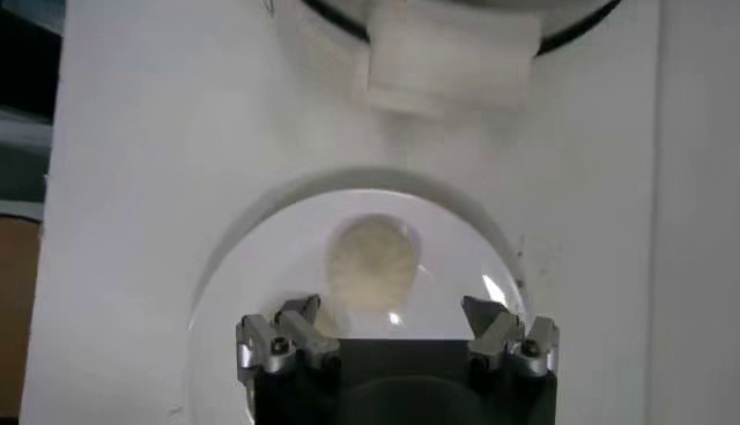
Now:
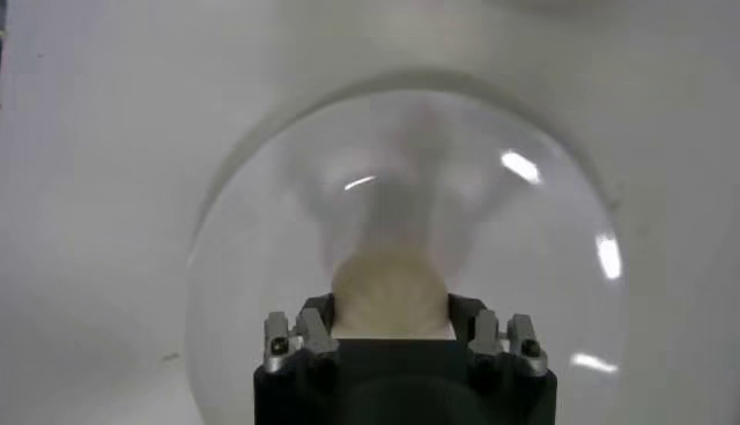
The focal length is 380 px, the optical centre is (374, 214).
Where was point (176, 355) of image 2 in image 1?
[180, 410]
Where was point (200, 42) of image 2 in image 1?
[187, 163]
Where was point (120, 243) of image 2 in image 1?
[132, 322]
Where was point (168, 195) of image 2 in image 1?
[168, 281]
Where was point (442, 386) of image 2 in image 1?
on the gripper
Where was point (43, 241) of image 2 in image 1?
[71, 328]
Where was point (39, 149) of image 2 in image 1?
[69, 256]
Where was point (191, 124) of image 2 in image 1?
[183, 225]
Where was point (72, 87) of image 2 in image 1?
[93, 207]
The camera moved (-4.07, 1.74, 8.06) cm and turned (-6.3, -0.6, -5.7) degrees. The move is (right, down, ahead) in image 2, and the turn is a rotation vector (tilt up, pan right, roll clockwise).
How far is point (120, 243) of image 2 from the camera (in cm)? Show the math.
Match in image 1: (132, 322)
Lens distortion: small
With the camera's turn undone = (132, 322) rotated by (6.3, 0.6, 5.7) degrees = (135, 254)
Disparity in x = 135 - 120 = 15 px
Pixels from centre = 135 - 374 = -239 px
Depth = (focal length · move right - pixels from centre · move ahead) / disparity = (380 · (-4.07) - (-239) · 8.06) / 15 = (-1546.6 - (-1926.34)) / 15 = 379.74 / 15 = 25.3 cm
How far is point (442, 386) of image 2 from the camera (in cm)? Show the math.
Match in image 1: it moves with the camera, so can't triangulate
Depth by eye ≈ 13.5 cm
